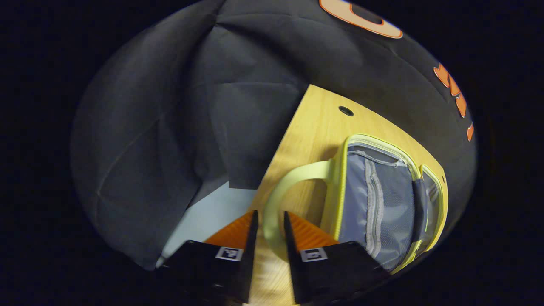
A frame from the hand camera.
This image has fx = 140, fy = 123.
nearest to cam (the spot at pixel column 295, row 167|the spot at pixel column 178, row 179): the spot at pixel column 295, row 167
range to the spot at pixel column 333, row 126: 29.0 cm
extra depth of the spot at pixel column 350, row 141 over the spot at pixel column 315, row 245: 9.8 cm
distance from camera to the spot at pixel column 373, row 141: 17.6 cm
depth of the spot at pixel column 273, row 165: 19.9 cm
